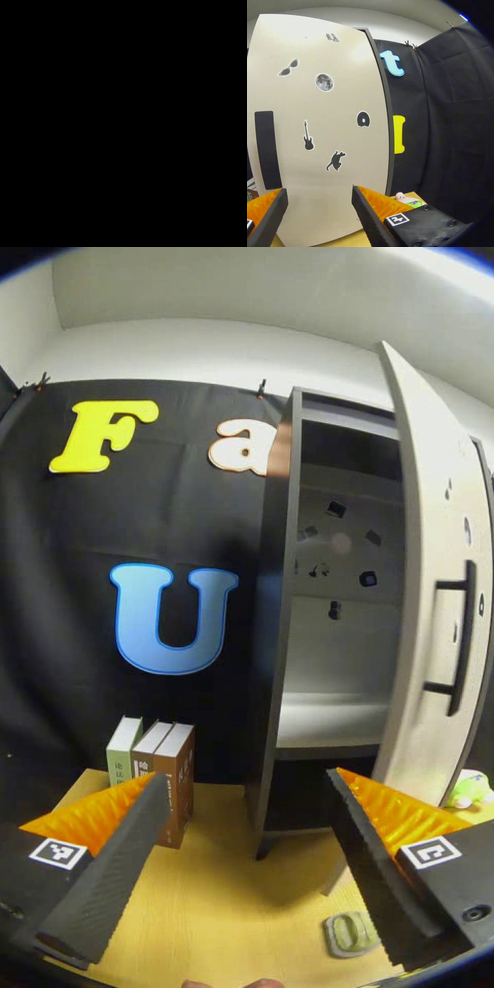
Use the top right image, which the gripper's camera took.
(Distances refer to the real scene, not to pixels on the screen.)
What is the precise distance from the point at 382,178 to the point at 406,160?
81.9 centimetres

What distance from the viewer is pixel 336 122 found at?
1.058 ft

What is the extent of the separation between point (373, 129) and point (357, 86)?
0.144 meters

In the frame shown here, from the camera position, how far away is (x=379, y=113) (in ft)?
1.335

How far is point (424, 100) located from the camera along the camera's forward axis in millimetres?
1234

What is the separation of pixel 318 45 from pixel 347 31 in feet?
0.504

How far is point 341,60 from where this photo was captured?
1.125ft

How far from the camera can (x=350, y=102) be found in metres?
0.351

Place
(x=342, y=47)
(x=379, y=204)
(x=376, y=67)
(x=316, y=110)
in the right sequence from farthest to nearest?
(x=376, y=67) > (x=342, y=47) > (x=316, y=110) > (x=379, y=204)

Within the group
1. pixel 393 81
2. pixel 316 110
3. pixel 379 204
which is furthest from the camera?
pixel 393 81

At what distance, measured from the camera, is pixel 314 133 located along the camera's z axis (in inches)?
10.97

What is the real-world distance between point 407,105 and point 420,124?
241 mm

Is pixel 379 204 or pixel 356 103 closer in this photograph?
pixel 379 204

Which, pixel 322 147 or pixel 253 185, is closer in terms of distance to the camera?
pixel 322 147

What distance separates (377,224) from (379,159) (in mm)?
332

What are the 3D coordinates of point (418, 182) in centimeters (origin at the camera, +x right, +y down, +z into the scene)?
(56.8, 66.8, 127.5)

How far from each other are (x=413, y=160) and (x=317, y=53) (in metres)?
1.208

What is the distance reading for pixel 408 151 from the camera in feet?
3.833

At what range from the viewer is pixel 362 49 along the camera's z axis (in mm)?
394

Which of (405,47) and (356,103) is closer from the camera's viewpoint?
(356,103)

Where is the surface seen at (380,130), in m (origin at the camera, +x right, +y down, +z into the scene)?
(0.033, 0.024, 0.410)

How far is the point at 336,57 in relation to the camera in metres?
0.334

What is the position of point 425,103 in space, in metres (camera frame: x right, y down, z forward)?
(0.552, -0.204, 1.240)
